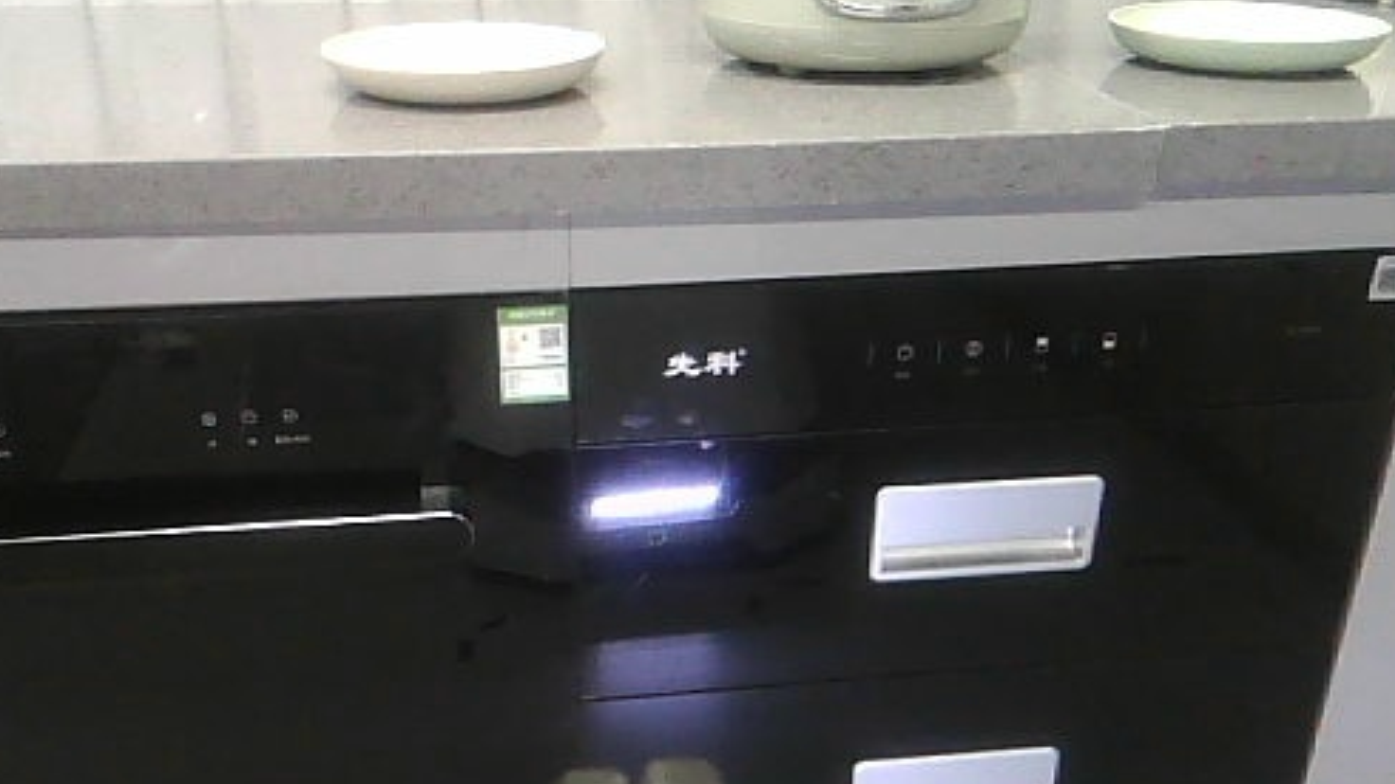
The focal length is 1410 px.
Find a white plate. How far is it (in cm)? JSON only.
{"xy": [413, 72], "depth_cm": 89.4}
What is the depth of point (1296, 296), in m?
0.942
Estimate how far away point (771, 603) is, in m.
1.000
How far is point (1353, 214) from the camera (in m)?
0.918
